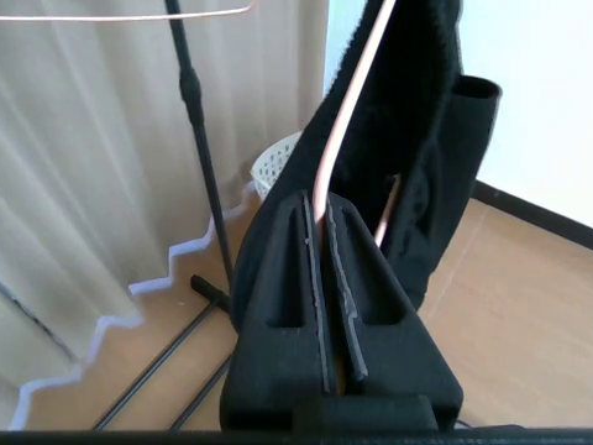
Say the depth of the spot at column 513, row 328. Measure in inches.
approximately 49.4 in
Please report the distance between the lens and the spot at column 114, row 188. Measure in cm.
approximately 97.8 cm
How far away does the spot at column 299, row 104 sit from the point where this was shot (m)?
approximately 1.458 m
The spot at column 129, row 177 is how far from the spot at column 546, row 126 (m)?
approximately 1.286 m
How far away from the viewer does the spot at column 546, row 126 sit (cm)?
approximately 130.6 cm
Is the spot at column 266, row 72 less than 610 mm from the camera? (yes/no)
no
